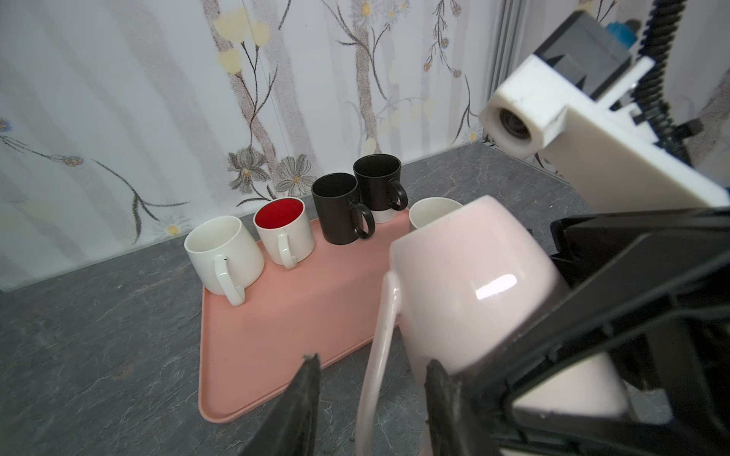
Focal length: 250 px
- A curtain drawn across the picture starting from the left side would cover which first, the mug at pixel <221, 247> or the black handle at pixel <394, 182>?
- the mug
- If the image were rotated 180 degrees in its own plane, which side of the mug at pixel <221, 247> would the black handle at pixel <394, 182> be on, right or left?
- left
